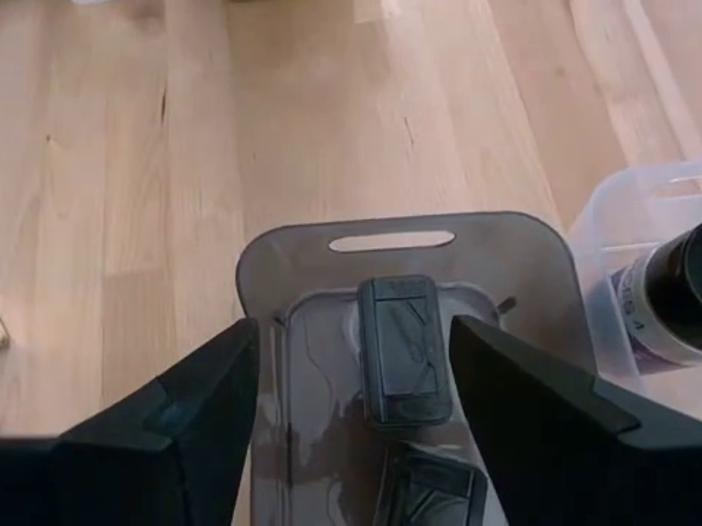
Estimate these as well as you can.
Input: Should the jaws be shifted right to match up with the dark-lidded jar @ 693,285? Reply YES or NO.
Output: YES.
